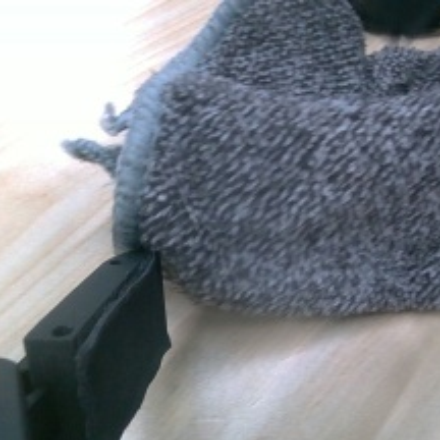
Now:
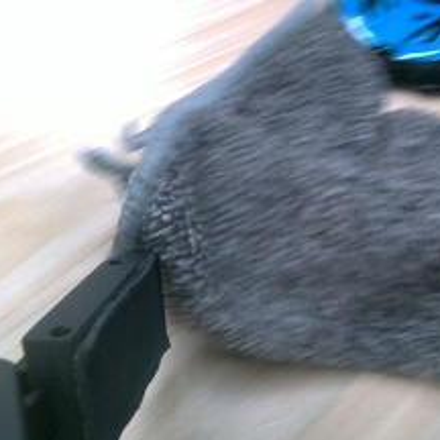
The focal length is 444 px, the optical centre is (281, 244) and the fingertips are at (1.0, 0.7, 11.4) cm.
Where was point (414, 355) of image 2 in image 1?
out of view
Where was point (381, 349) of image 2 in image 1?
[411, 287]
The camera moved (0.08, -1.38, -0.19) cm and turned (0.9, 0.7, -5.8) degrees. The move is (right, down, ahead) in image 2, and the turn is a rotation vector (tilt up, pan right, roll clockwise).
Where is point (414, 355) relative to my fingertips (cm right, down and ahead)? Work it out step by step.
Same point in image 1: out of view, so can't triangulate
Estimated depth ≈ 11.3 cm
Right of the camera = (x - centre x) × depth / focal length = (414 - 281) × 11.3 / 444 = 3.4 cm
Down from the camera = (y - centre y) × depth / focal length = (355 - 244) × 11.3 / 444 = 2.8 cm
From the fingertips = (right, down, depth) - fingertips = (3.4, 2.8, 11.3) - (1.0, 0.7, 11.4) = (2.4, 2.1, -0.1) cm
Between the fingers? no
